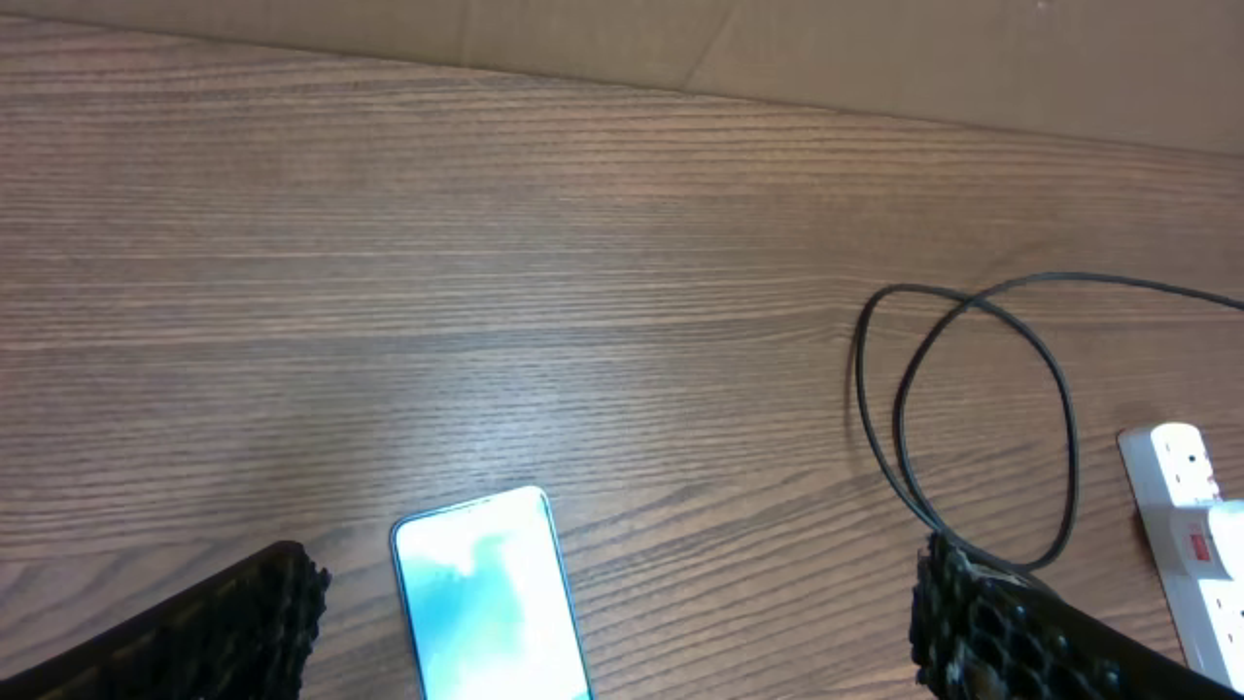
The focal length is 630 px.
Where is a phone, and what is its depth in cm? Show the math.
Position in the image: (477, 553)
Opposite edges: (409, 625), (569, 590)
Apparent size = √((569 - 409)² + (625 - 590)²) = 164 px
True size ≈ 7.5 cm
Depth = focal length · true size / apparent size = 630 · 7.5 / 164 = 28.8 cm
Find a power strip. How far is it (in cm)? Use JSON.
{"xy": [1163, 448], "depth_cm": 45.6}
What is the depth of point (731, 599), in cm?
34.7
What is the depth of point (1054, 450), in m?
0.45
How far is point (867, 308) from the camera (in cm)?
42.7
